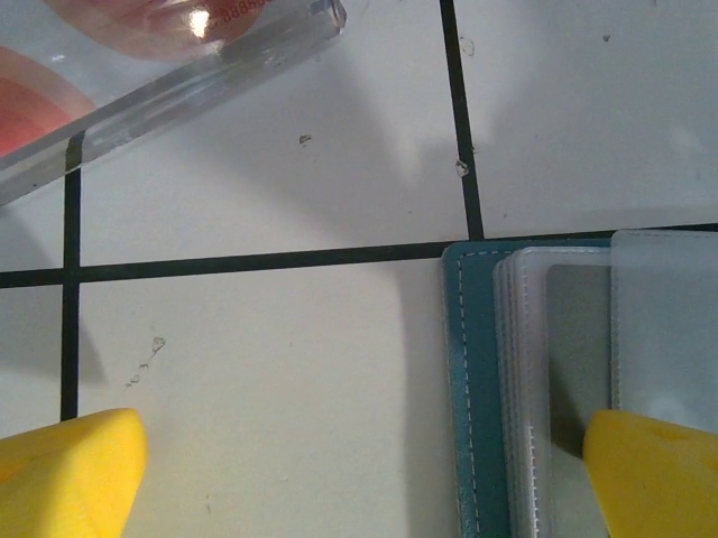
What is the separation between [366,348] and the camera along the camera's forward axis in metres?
0.107

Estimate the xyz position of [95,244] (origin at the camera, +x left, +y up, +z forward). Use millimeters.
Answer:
(64, 6, 107)

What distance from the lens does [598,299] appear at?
100 mm

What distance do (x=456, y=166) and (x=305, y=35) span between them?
0.053 m

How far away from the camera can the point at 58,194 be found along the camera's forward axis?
0.356ft

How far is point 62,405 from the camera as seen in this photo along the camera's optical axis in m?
0.101

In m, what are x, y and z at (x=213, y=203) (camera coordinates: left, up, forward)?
(0.036, 0.017, 0.110)

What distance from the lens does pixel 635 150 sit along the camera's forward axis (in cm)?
11.8

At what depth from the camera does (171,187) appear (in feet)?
0.362

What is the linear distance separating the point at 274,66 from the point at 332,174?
0.034 meters

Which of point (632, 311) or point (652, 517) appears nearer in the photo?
point (652, 517)

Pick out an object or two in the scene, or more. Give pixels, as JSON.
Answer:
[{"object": "clear pockets", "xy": [578, 336]}]

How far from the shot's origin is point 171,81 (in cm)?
10.8

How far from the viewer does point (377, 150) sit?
114mm

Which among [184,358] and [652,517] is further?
[184,358]

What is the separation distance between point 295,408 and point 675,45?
0.143 m

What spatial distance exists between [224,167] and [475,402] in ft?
0.272
